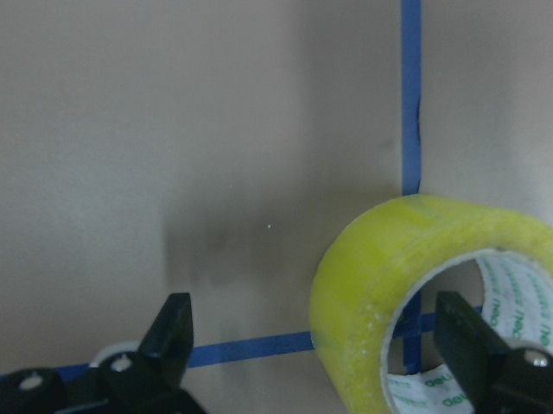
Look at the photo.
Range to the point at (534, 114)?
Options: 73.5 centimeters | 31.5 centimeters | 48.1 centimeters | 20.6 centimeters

20.6 centimeters

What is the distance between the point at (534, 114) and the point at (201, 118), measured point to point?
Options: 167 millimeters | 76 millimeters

167 millimeters

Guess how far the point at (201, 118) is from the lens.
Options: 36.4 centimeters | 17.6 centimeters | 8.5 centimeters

17.6 centimeters

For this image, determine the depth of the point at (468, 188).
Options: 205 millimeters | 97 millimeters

205 millimeters

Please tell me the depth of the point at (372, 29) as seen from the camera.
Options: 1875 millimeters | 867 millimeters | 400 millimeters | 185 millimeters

185 millimeters

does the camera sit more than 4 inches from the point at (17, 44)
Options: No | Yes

Yes

